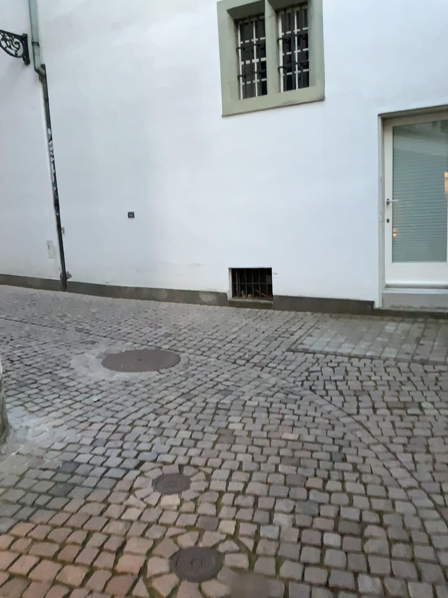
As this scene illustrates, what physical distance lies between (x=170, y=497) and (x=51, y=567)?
0.63 metres

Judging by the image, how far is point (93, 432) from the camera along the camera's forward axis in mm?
3111

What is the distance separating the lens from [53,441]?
2980 millimetres

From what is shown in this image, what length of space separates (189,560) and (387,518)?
3.00 ft

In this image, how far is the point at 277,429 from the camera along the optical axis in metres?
3.15

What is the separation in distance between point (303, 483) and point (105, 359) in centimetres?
262

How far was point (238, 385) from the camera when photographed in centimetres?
397

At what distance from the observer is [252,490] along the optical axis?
2.46m

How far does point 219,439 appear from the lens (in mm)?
3031

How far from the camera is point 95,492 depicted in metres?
2.45

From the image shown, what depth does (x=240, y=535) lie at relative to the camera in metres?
2.12

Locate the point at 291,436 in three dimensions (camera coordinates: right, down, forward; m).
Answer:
(0.42, 0.88, 3.05)

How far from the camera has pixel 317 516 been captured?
7.39 feet

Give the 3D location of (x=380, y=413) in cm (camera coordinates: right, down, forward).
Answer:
(105, 81, 333)

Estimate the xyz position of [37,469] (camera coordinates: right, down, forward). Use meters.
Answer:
(-1.00, 0.95, 2.67)

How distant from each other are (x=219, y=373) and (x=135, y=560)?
7.71 feet
